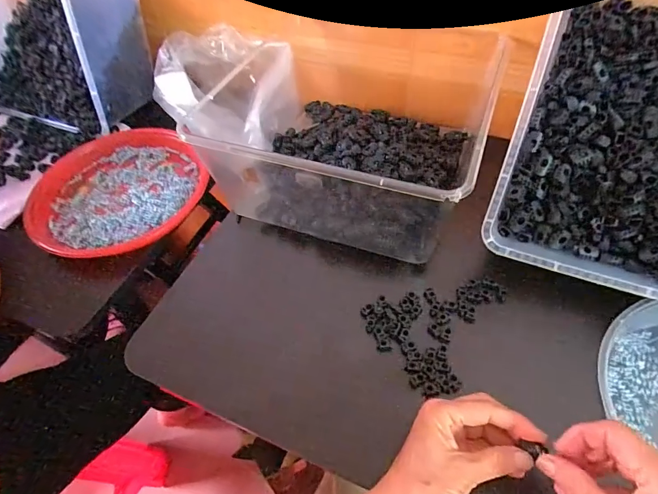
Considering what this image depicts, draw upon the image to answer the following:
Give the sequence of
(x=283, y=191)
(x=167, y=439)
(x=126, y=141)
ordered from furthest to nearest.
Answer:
(x=167, y=439)
(x=126, y=141)
(x=283, y=191)

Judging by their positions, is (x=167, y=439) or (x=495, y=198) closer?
(x=495, y=198)

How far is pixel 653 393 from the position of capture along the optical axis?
349mm

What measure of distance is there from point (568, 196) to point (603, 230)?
0.152ft

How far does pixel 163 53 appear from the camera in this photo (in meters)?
0.609

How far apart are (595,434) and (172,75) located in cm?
67.3

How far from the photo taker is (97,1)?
0.568m

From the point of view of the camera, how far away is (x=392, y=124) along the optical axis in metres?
0.585

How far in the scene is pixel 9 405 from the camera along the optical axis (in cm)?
51.8

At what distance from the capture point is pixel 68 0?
20.68 inches

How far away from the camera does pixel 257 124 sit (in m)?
0.549

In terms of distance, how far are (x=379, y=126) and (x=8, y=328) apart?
1.785 feet

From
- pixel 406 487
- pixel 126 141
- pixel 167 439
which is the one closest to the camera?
pixel 406 487

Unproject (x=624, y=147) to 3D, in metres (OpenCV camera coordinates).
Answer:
(0.288, -0.097, 0.384)

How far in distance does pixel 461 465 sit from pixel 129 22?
74.5 centimetres

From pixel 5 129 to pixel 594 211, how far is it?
89.8 centimetres

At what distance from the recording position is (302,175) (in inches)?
15.32

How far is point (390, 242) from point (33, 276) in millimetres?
441

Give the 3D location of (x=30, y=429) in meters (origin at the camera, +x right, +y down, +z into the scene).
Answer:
(-0.405, 0.247, 0.536)

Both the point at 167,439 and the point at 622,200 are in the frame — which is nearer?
the point at 622,200

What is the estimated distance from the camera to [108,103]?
0.626 metres

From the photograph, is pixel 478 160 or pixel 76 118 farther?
pixel 76 118

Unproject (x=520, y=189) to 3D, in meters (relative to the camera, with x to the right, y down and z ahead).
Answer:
(0.193, -0.058, 0.397)
